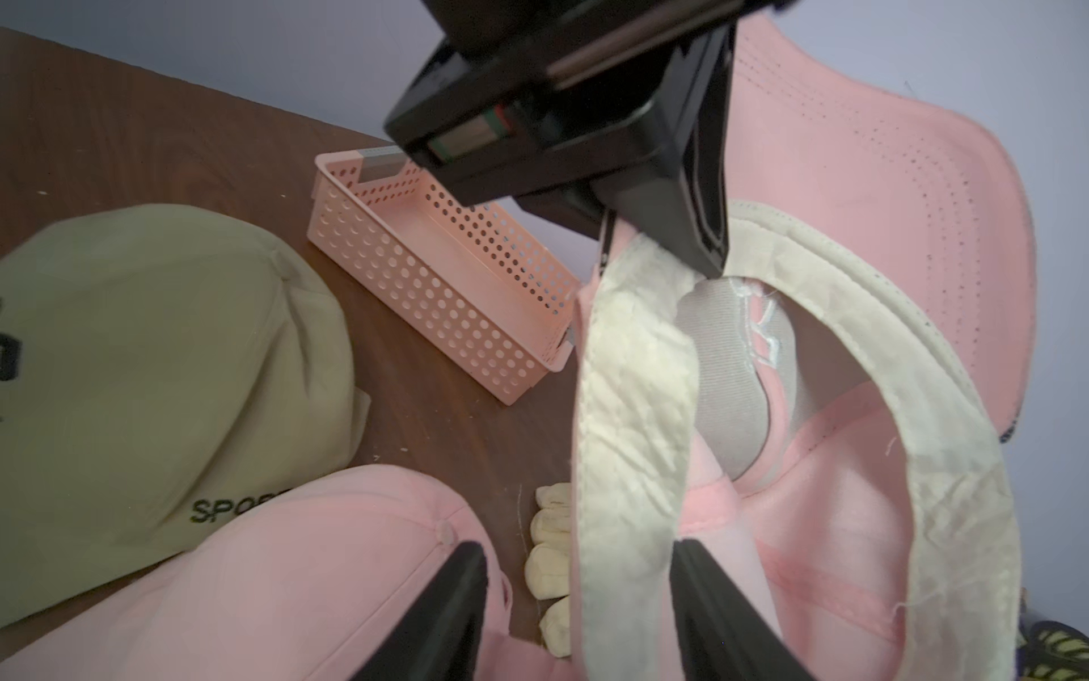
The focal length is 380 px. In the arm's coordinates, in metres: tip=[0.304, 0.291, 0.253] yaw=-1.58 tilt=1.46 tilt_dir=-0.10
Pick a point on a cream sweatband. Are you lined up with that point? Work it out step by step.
Cream sweatband: at (630, 412)
Going straight down, the gripper lands at: (564, 559)
Gap right in the picture ≈ -0.005 m, after correcting for the viewing angle (in raw pixels, the point is right of the landing spot)
Gap up in the picture ≈ 0.018 m
Picture right, in the arm's axes = (cos(yaw), sin(yaw)) = (cos(-1.58), sin(-1.58)) = (-0.009, -1.000)
Picture up, in the arm's axes = (-sin(yaw), cos(yaw)) = (1.000, -0.009)
Move = gap right × picture right + gap up × picture up = -0.005 × (-0.009, -1.000) + 0.018 × (1.000, -0.009) = (0.018, 0.005) m
New position = tip + move = (0.304, 0.291) + (0.018, 0.005) = (0.322, 0.296) m
Distance to move = √(0.018² + 0.005²) = 0.019 m
Lined up (within 0.02 m)? 0.019 < 0.02, so yes
